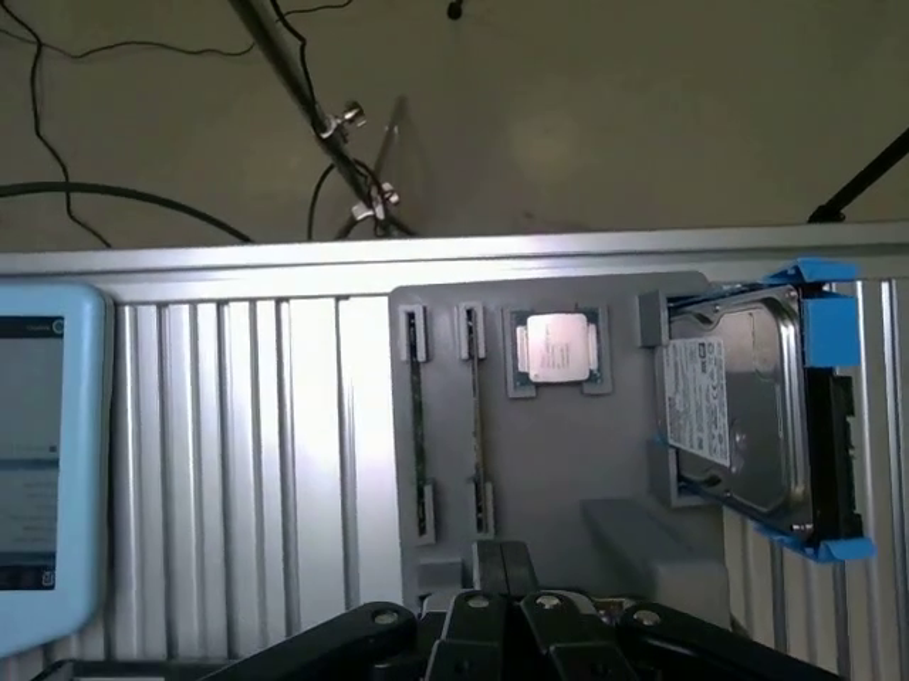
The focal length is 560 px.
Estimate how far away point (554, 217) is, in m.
1.227
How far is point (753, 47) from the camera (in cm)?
124.7
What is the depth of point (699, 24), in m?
1.250
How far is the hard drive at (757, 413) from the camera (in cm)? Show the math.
Real size ≈ 10.3 cm
Endpoints: (743, 289), (770, 526)
Size in pixels = sqrt((770 - 743)^2 + (526 - 289)^2) = 239 px
Depth = focal length * real size / size in pixels = 560 * 10.3 / 239 = 24.1 cm
